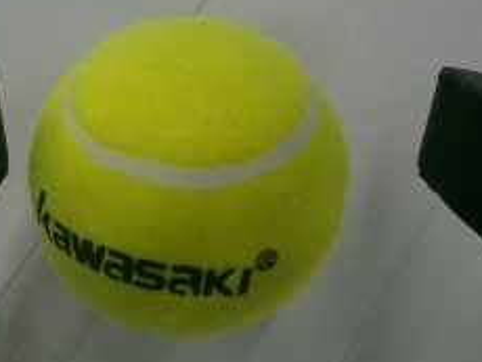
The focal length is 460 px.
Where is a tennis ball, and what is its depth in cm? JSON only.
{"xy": [189, 157], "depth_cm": 7.0}
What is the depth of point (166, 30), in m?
0.083
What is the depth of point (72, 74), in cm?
8.6
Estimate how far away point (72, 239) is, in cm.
7.7
